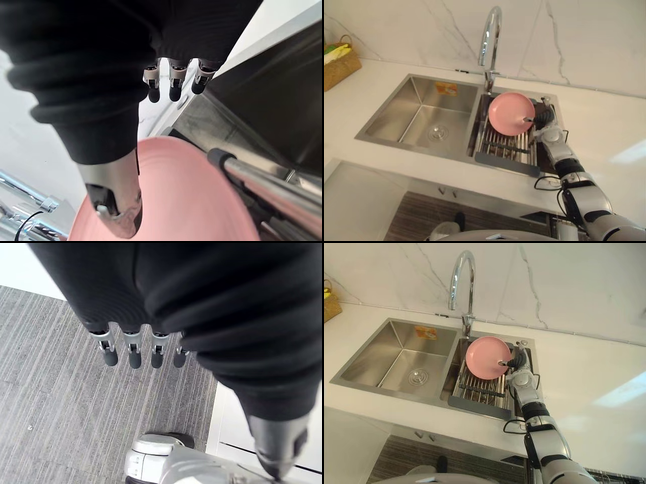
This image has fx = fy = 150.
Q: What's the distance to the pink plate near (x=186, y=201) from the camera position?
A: About 14.1 centimetres
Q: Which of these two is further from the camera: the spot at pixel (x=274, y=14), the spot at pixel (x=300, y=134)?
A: The spot at pixel (x=274, y=14)
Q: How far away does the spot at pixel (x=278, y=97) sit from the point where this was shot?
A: About 11.8 centimetres
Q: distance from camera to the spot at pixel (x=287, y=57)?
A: About 9.5 centimetres
